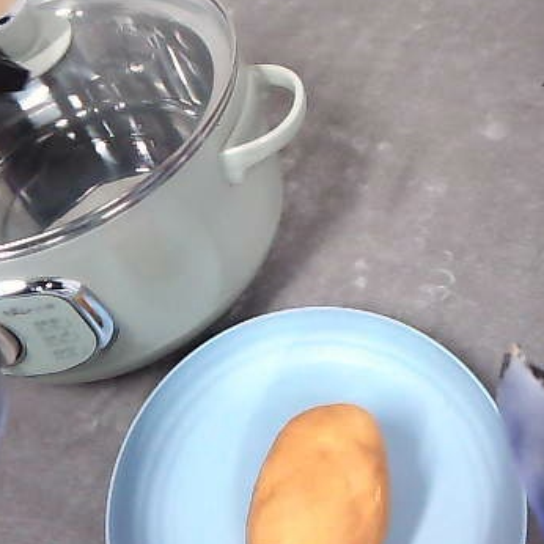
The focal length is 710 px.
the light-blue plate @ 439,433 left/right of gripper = right
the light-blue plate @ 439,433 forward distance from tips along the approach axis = 184 mm
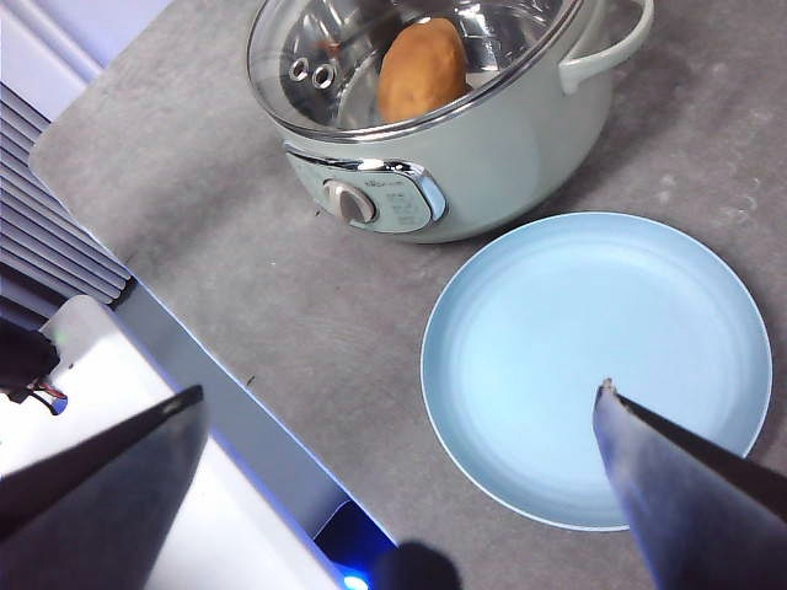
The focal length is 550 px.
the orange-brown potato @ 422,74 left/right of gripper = right
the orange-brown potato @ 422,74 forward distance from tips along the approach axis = 289 mm
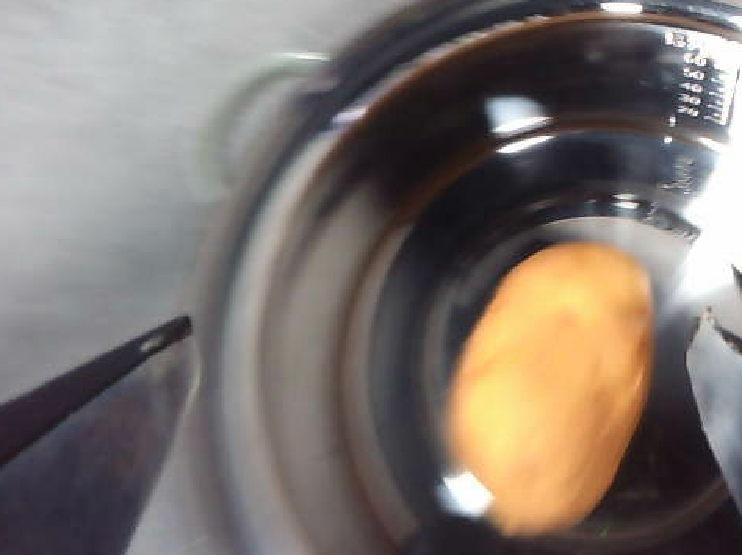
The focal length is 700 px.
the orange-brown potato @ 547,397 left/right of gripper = right
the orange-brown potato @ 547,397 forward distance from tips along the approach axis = 61 mm
